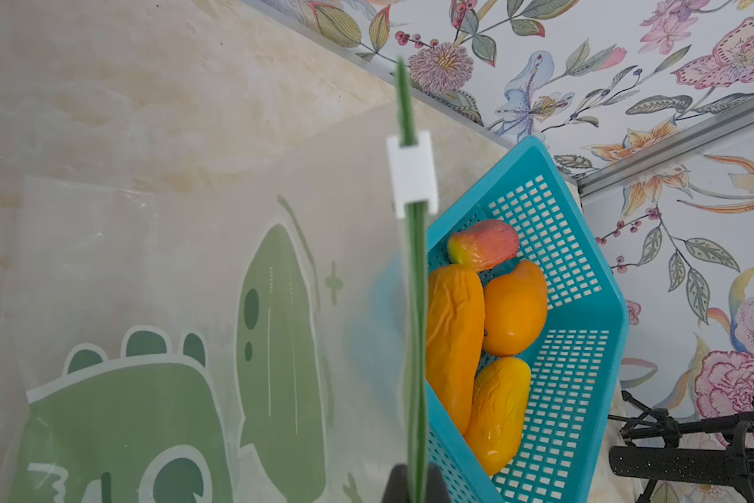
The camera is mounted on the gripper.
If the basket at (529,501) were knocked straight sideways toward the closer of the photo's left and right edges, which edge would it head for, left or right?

right

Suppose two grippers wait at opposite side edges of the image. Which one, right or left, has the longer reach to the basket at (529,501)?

left

